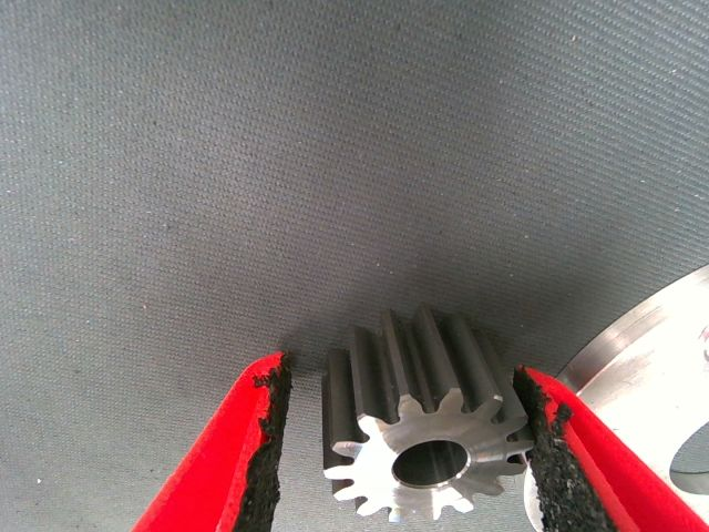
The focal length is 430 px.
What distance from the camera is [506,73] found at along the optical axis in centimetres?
6.8

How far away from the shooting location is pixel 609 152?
77 mm

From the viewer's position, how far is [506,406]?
79 mm

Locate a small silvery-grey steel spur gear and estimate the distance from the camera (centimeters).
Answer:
[427, 438], 7.6 centimeters

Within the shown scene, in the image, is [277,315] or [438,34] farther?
[277,315]

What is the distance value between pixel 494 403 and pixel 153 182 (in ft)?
0.226

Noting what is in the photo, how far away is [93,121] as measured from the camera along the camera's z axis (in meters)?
0.066

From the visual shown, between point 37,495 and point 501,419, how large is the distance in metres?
0.121

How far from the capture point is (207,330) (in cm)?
8.9

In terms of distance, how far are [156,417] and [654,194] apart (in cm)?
11.8

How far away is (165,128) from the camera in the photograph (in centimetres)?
6.7

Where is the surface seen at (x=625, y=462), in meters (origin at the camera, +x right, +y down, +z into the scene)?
(0.040, 0.029, 0.065)

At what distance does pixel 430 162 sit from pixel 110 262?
61 mm

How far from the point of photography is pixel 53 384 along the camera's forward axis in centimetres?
9.3

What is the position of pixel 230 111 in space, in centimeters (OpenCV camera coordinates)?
(-2.0, -2.5, 6.7)

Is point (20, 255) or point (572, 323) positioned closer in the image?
point (20, 255)

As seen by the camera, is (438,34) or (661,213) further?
(661,213)

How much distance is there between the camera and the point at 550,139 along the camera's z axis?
0.075m
